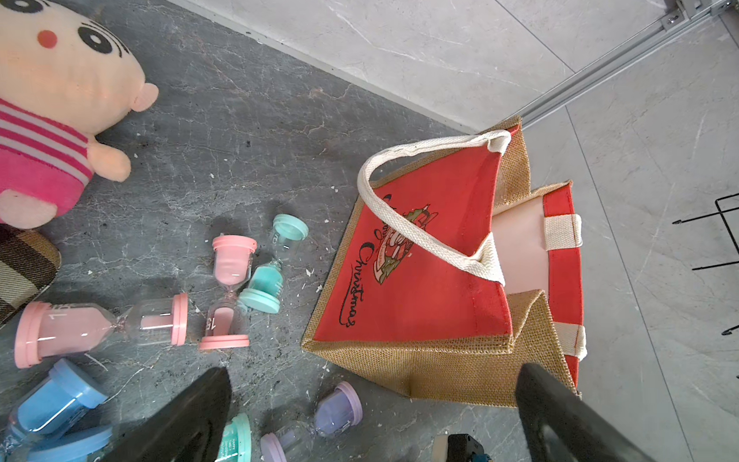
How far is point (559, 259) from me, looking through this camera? 324 mm
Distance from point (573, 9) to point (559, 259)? 445 mm
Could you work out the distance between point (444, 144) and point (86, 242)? 353 mm
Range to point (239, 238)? 311 mm
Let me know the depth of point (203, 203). 342 mm
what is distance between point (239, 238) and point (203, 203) 73 mm
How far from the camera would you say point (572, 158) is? 663 mm
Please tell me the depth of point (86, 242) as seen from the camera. 277 mm
